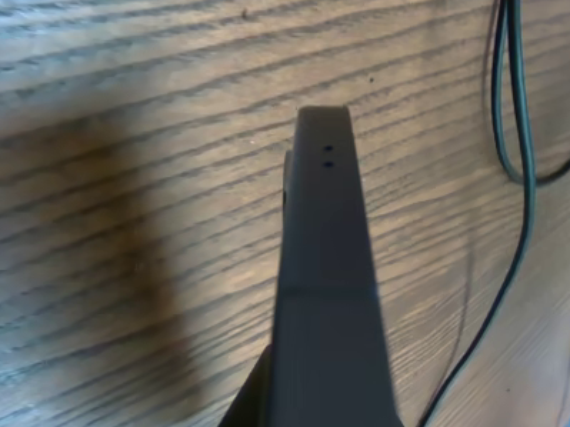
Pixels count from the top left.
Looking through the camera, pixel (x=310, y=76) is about 15.4 cm away.
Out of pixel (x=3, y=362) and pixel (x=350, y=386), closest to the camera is pixel (x=350, y=386).
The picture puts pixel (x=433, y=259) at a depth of 24.0 cm.
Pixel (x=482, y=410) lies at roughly 36.1 cm from the camera.
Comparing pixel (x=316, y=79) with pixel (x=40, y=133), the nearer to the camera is pixel (x=40, y=133).
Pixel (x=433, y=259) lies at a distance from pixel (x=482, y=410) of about 19.8 cm.
